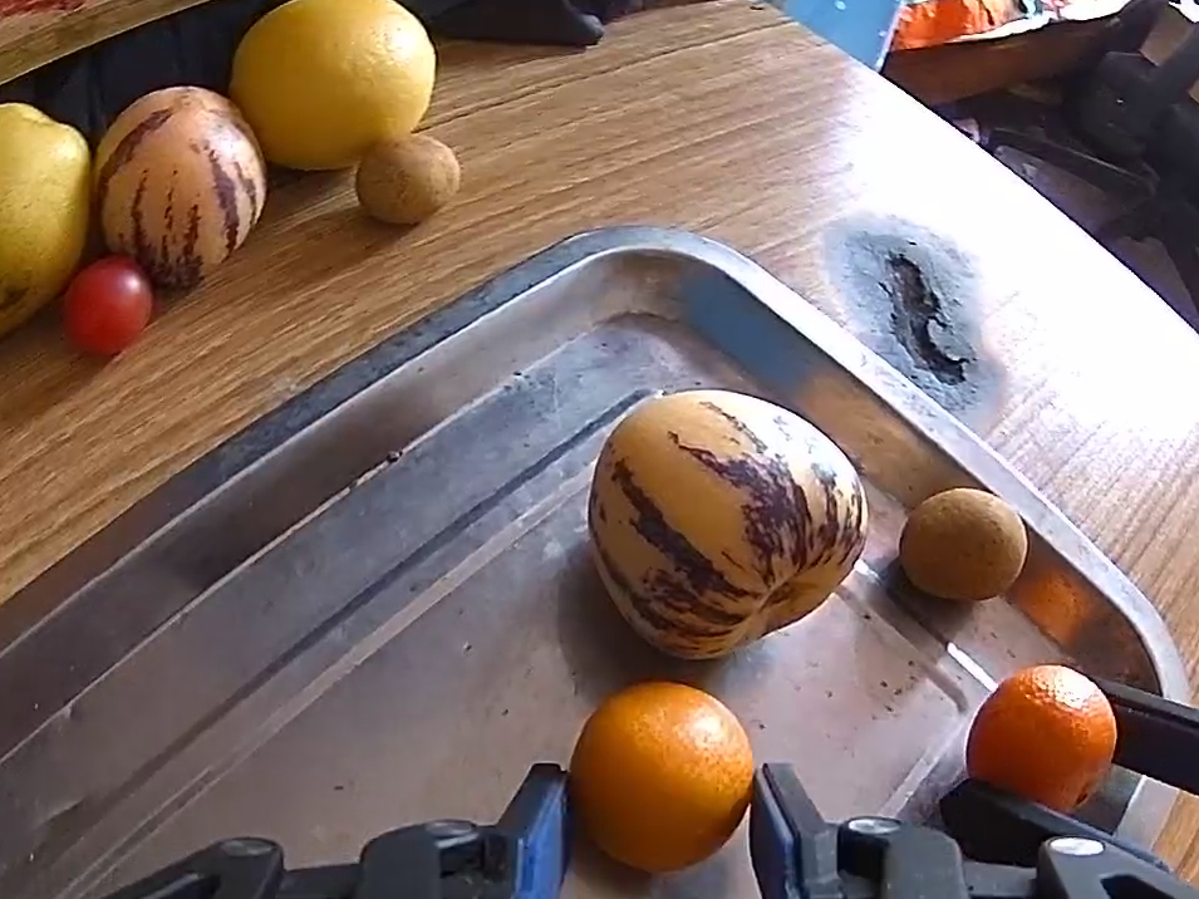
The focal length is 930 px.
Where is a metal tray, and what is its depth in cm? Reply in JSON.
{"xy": [214, 699], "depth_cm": 16.7}
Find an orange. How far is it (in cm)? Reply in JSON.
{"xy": [662, 769], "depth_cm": 14.1}
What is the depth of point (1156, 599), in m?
0.232
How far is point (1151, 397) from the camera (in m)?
0.274
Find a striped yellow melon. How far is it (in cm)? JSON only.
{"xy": [728, 524], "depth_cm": 15.9}
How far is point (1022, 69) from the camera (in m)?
1.480
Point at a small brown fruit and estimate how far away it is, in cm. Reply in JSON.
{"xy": [963, 545], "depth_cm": 20.1}
